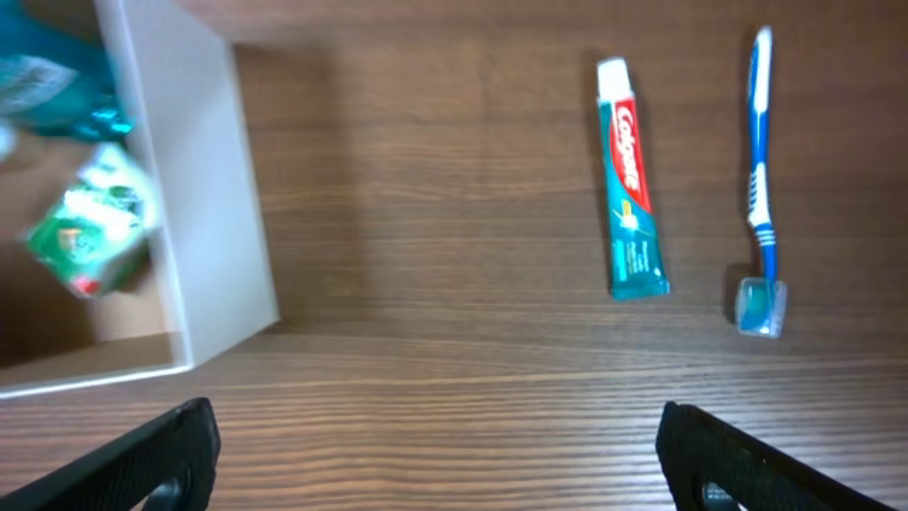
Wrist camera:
After a horizontal flip of the picture, which one should I tell a viewer is the rightmost, the blue bottle @ (x=58, y=97) or the toothpaste tube?
=> the blue bottle
If the camera turned away from the toothpaste tube by mistake, from which edge of the view would the toothpaste tube leave, right or left?
=> right
